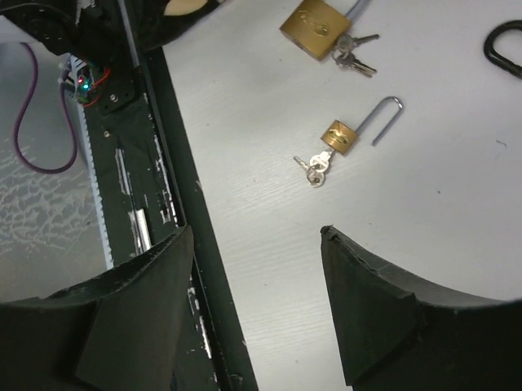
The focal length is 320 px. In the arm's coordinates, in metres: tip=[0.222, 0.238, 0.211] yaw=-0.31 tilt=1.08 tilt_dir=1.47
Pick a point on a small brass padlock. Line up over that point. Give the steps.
Small brass padlock: at (340, 135)
Spot straight below the gripper: (326, 239)
Offset right in the picture ~ 0.020 m
Offset up in the picture ~ 0.107 m
Picture right, in the arm's axes = (cos(yaw), sin(yaw)) = (cos(-0.31), sin(-0.31)) = (0.952, -0.305)
Picture up, in the arm's axes = (-sin(yaw), cos(yaw)) = (0.305, 0.952)
Move = offset right * picture right + offset up * picture up = 0.020 * (0.952, -0.305) + 0.107 * (0.305, 0.952) = (0.052, 0.096) m
Goal = tip + move = (0.222, 0.238) + (0.052, 0.096) = (0.274, 0.334) m
Length of the move = sqrt(0.052**2 + 0.096**2) = 0.109 m
Lined up already (within 0.02 m)? 0.109 >= 0.02, so no
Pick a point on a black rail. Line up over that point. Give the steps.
Black rail: at (175, 163)
Spot straight below the gripper: (326, 239)
Offset right in the picture ~ -0.196 m
Offset up in the picture ~ 0.102 m
Picture right, in the arm's axes = (cos(yaw), sin(yaw)) = (cos(-0.31), sin(-0.31)) = (0.952, -0.305)
Picture up, in the arm's axes = (-sin(yaw), cos(yaw)) = (0.305, 0.952)
Move = offset right * picture right + offset up * picture up = -0.196 * (0.952, -0.305) + 0.102 * (0.305, 0.952) = (-0.155, 0.157) m
Goal = tip + move = (0.222, 0.238) + (-0.155, 0.157) = (0.067, 0.395) m
Length of the move = sqrt((-0.155)**2 + 0.157**2) = 0.221 m
Lined up already (within 0.02 m)? 0.221 >= 0.02, so no
